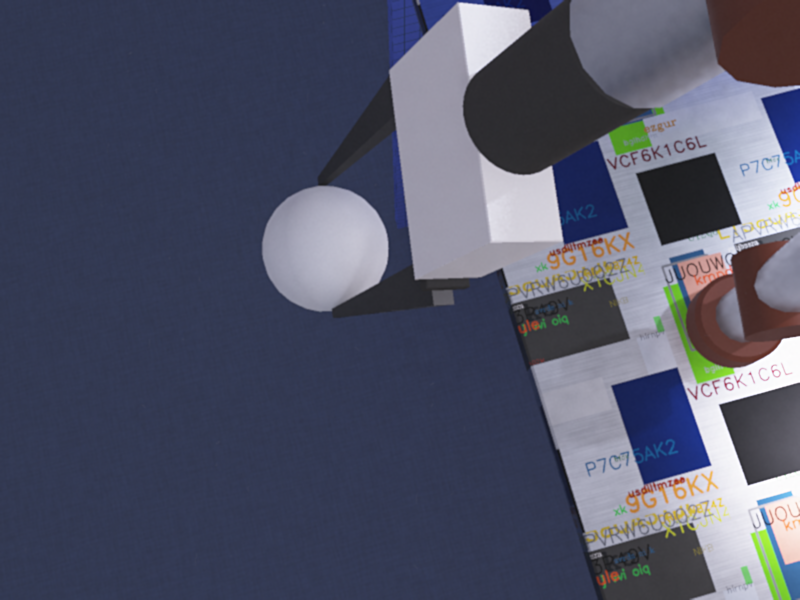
| the ball at pixel x=324, y=247 z-depth | 0.48 metres |
| point x=229, y=71 z-depth | 1.80 metres |
| point x=81, y=248 z-depth | 1.71 metres |
| point x=212, y=483 z-depth | 1.61 metres |
| point x=6, y=140 z-depth | 1.77 metres |
| point x=722, y=297 z-depth | 0.79 metres |
| measured depth of point x=93, y=298 | 1.69 metres |
